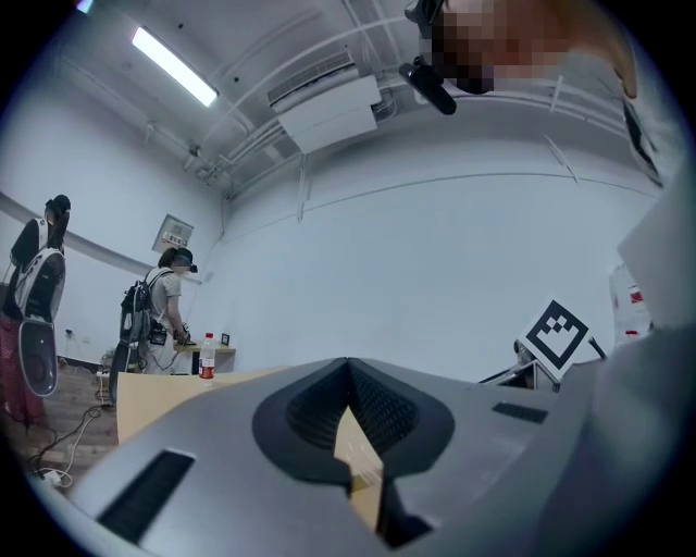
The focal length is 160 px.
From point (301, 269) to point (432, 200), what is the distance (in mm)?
1173

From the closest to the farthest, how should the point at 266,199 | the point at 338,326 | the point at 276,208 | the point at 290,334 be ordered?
the point at 338,326
the point at 290,334
the point at 276,208
the point at 266,199

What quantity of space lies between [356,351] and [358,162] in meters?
1.805

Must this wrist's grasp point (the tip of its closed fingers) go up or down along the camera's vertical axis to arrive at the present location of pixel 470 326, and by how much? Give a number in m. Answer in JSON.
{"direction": "down", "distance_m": 0.222}

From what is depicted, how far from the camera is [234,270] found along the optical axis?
1.854 meters

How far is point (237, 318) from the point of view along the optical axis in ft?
5.161

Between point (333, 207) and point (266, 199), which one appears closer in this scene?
point (333, 207)

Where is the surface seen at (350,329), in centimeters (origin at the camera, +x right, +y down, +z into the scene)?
(2.0, 33.8, 105.2)

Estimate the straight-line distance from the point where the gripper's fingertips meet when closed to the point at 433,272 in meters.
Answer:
0.988

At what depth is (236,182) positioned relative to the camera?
221.5cm

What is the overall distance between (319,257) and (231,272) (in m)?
1.395

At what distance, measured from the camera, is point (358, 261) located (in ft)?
3.861

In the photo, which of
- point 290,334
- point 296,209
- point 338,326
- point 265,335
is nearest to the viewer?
point 338,326

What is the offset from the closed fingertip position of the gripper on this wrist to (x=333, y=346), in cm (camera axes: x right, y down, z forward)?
(-10.5, 41.3, 95.3)

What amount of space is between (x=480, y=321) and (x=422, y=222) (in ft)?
2.409

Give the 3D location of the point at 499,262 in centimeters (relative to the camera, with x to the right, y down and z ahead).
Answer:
(92.1, -9.1, 78.8)

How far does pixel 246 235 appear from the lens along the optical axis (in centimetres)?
197.0

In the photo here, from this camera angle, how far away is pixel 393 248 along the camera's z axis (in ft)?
3.602

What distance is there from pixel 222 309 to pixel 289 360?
1290mm

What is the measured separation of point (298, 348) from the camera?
3.832 ft

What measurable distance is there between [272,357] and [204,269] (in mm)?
1995

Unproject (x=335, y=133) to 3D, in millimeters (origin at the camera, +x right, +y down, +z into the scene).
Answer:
(-127, -1509, 1391)

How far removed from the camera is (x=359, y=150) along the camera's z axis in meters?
1.626

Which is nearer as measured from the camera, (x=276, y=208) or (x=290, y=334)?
(x=290, y=334)

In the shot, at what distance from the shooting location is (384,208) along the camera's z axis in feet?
4.007

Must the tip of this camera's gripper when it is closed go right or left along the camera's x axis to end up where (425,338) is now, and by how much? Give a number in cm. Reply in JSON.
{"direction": "right", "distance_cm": 43.8}
